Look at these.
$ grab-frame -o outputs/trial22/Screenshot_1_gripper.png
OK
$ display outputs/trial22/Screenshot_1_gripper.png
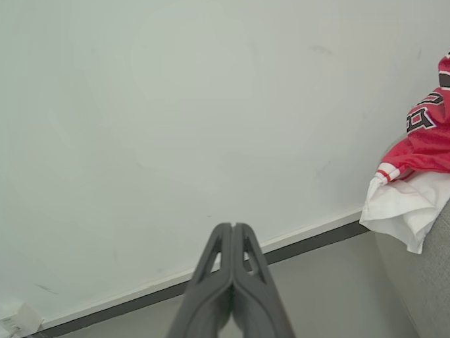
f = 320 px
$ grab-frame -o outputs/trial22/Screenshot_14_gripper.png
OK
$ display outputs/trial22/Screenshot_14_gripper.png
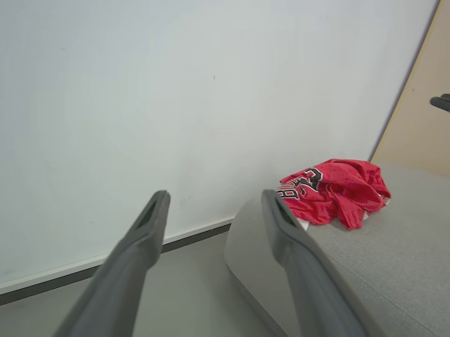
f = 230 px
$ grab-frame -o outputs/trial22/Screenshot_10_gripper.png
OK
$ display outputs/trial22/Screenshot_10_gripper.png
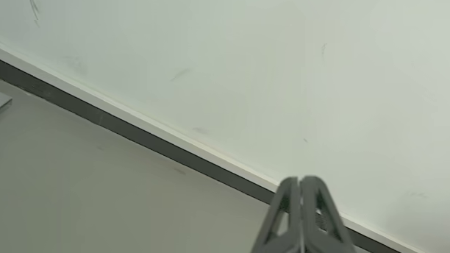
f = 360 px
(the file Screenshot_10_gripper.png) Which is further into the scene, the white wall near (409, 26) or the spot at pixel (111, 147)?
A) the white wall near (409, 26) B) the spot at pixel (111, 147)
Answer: B)
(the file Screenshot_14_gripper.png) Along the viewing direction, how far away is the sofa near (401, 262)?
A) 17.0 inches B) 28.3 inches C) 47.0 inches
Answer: A)
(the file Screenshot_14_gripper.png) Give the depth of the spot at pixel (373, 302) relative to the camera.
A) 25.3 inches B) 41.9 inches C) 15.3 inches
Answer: C)
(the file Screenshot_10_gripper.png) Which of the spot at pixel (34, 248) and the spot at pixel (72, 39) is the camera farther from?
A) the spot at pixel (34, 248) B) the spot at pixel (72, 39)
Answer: B)
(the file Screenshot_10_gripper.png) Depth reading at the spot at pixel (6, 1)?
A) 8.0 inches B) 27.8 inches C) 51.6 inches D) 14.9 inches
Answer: B)
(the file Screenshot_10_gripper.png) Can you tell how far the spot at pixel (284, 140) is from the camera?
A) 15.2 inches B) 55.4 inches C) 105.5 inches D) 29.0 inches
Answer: D)
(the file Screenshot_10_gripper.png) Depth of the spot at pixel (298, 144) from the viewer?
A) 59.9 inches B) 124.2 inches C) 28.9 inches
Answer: C)
